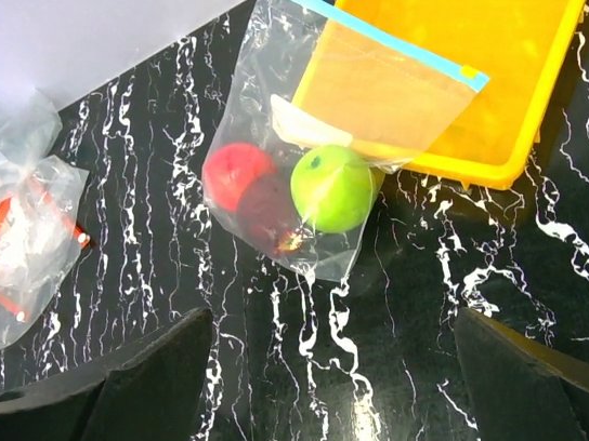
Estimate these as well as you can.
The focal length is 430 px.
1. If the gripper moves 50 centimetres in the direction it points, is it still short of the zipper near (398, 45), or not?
nope
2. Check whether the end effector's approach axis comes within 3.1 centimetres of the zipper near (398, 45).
nope
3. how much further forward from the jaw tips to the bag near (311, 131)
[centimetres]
29.8 centimetres
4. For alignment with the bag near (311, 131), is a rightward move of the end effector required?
nope
